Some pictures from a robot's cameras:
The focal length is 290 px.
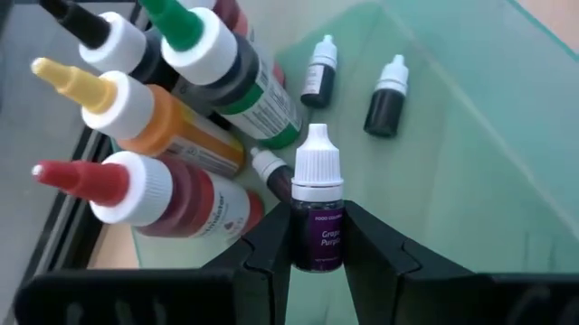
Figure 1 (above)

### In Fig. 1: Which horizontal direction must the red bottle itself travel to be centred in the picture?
Right

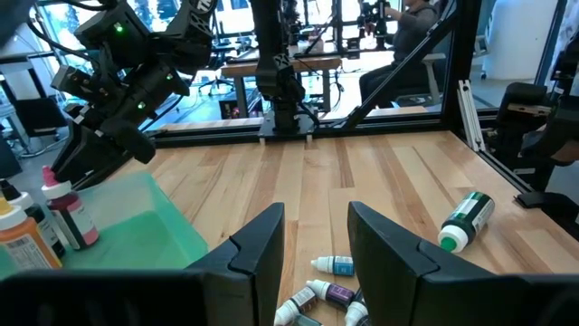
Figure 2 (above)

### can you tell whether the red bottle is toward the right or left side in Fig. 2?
Left

